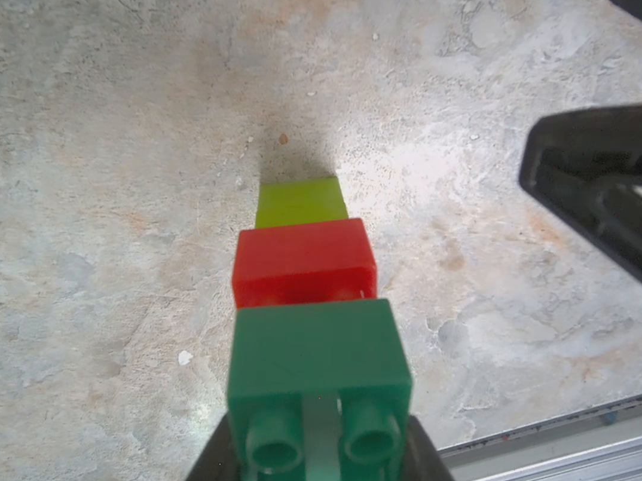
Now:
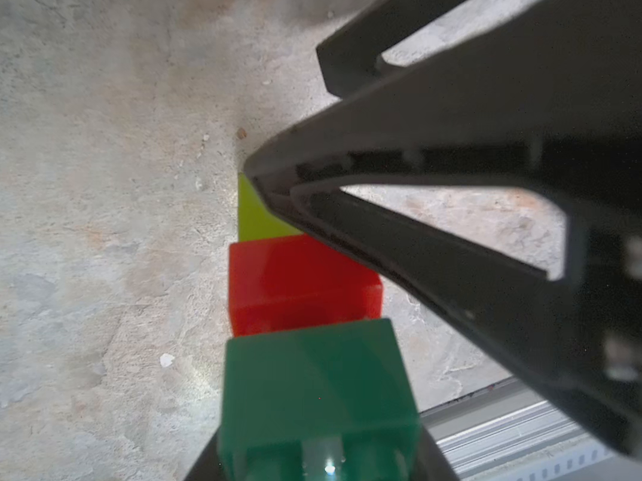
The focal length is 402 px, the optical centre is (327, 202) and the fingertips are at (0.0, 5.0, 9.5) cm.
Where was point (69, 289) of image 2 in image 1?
[105, 272]
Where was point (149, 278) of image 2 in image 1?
[180, 270]
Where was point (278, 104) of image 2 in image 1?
[320, 115]
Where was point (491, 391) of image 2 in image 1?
[508, 440]
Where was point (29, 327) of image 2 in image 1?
[63, 307]
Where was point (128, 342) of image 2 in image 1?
[151, 333]
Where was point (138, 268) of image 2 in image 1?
[172, 259]
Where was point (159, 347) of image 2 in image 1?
[180, 343]
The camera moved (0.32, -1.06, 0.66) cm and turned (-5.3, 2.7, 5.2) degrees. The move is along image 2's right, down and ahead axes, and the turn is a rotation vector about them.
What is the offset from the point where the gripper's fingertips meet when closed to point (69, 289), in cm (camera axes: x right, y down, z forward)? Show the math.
In image 1: (105, 272)
Lens distortion: small
With the camera's turn undone = (105, 272) rotated by (5.3, -2.7, -5.2) degrees = (89, 256)
Disparity in y = 256 - 289 = -33 px
Pixels from centre = 256 - 202 = 54 px
Depth = (focal length * move down - pixels from centre * move ahead) / disparity = (402 * (-1.06) - 54 * 0.66) / (-33) = (-426.12 - 35.64) / (-33) = -461.76 / (-33) = 14.0 cm
Right of the camera: about -9.0 cm
Down from the camera: about 2.8 cm
Offset = (right, down, depth) - fingertips = (-9.0, 2.8, 14.0) - (0.0, 5.0, 9.5) = (-9.0, -2.2, 4.5) cm
Would the fingertips close on that exact spot? no
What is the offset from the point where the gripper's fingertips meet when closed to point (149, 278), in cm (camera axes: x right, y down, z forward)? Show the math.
In image 1: (180, 270)
Lens distortion: small
With the camera's turn undone = (180, 270) rotated by (5.3, -2.7, -5.2) degrees = (165, 247)
Disparity in y = 247 - 278 = -31 px
Pixels from centre = 247 - 202 = 45 px
Depth = (focal length * move down - pixels from centre * move ahead) / disparity = (402 * (-1.06) - 45 * 0.66) / (-31) = (-426.12 - 29.7) / (-31) = -455.82 / (-31) = 14.7 cm
Right of the camera: about -6.5 cm
Down from the camera: about 2.6 cm
Offset = (right, down, depth) - fingertips = (-6.5, 2.6, 14.7) - (0.0, 5.0, 9.5) = (-6.5, -2.4, 5.2) cm
Would the fingertips close on that exact spot? no
